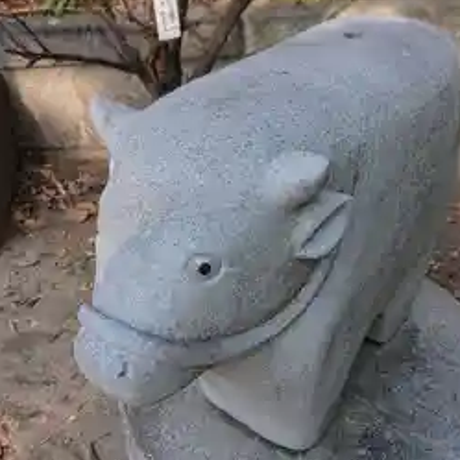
Along the viewing direction, how far away is the stone animal statue at 276,220?
Answer: 5.3 feet
